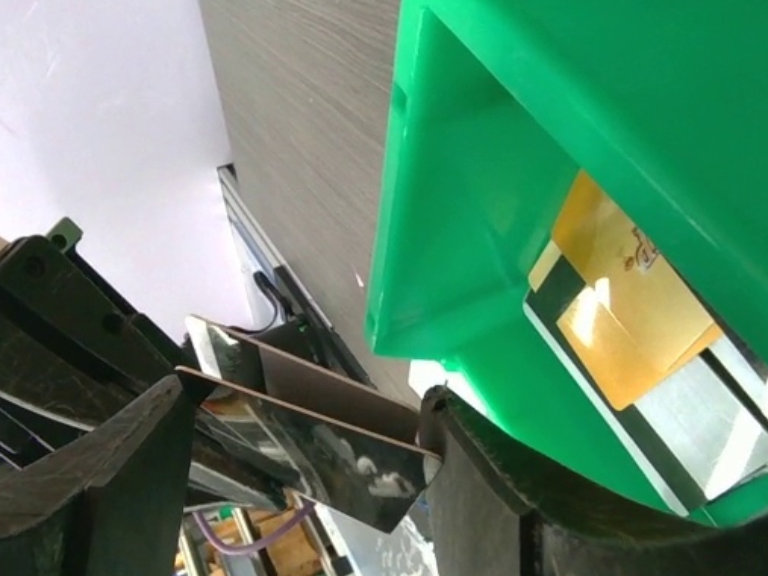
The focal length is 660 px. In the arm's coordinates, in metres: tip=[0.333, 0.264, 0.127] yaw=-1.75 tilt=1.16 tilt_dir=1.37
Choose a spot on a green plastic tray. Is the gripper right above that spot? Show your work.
Green plastic tray: pixel (683, 67)
Going straight down, the gripper lands at: (307, 390)
Offset right in the picture ≈ 0.014 m
Offset up in the picture ≈ 0.074 m
Picture right, in the arm's axes = (cos(yaw), sin(yaw)) = (cos(-1.75), sin(-1.75)) = (-0.178, -0.984)
Picture up, in the arm's axes = (-sin(yaw), cos(yaw)) = (0.984, -0.178)
Move = offset right × picture right + offset up × picture up = 0.014 × (-0.178, -0.984) + 0.074 × (0.984, -0.178) = (0.070, -0.027) m
Target = tip + move = (0.333, 0.264) + (0.070, -0.027) = (0.403, 0.237) m
Length of the move = √(0.070² + (-0.027)²) = 0.075 m
Lined up (within 0.02 m)? 0.075 ≥ 0.02, so no
